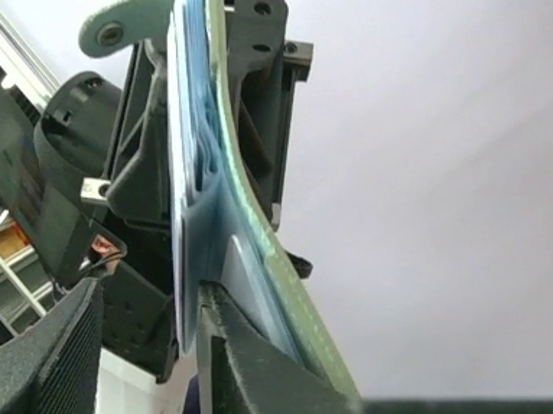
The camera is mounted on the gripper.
How much distance separates the camera from the spot at (283, 107)?
about 26.7 cm
How far away does the spot at (160, 326) sit from the point where this was shot?
about 34.9 cm
Tell me the distance between the camera and the spot at (238, 182).
about 13.7 cm
What is the direct line distance between the spot at (238, 182) and the spot at (283, 107)?
about 13.5 cm
The spot at (526, 74) — depth?
about 56.2 cm
